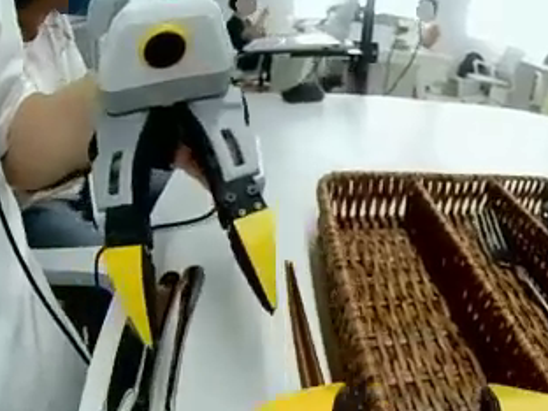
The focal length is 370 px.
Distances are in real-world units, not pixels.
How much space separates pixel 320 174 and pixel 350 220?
0.131m

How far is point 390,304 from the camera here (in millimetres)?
240

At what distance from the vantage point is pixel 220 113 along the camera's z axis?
0.707 ft

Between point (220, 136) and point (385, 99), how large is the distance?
709 millimetres

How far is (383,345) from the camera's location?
21.1 cm

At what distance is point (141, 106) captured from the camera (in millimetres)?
203

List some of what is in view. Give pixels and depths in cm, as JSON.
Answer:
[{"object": "brown wicker basket", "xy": [424, 348], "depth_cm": 20.3}]

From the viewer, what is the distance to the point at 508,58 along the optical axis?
3.424 meters

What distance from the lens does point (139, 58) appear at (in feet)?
0.571

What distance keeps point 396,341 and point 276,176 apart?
27.7 cm

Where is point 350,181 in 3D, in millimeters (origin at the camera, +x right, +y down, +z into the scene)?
(66, -21, 320)

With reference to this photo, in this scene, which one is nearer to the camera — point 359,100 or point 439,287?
point 439,287

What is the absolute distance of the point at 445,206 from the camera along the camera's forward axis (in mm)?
327

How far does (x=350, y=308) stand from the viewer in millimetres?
181

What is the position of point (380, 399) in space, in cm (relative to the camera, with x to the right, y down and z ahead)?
(3.8, 7.8, 13.1)

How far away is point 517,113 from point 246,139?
2.793ft

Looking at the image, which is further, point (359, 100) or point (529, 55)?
point (529, 55)

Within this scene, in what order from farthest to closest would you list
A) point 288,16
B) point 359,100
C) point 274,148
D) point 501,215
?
1. point 288,16
2. point 359,100
3. point 274,148
4. point 501,215
